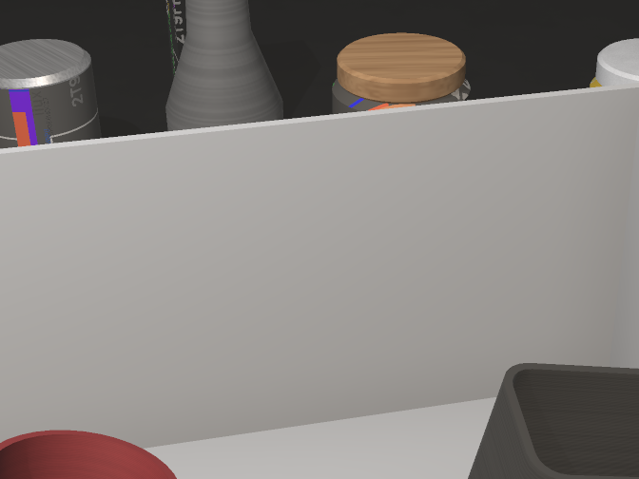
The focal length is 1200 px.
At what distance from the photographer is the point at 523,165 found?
55.3cm

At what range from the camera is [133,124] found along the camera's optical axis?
0.925 meters

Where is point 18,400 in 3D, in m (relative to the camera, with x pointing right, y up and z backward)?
(-0.141, -0.076, -0.565)

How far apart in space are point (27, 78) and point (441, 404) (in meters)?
0.320

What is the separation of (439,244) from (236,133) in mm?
115

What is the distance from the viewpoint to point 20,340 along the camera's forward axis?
0.549 metres

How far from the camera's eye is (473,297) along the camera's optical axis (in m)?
0.585

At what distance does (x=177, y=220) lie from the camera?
533 millimetres

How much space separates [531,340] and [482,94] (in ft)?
1.279

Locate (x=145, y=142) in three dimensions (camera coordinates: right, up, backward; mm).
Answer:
(-74, 41, -512)

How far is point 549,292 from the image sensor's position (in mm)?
593

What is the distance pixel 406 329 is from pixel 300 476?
8.7 centimetres

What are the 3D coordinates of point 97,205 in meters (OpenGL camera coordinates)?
(-0.096, 0.015, -0.522)

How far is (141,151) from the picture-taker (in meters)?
0.513

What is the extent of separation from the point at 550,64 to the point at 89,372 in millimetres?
575

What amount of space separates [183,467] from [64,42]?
0.322 metres

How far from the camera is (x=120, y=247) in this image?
0.535 meters

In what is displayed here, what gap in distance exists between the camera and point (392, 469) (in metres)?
0.575
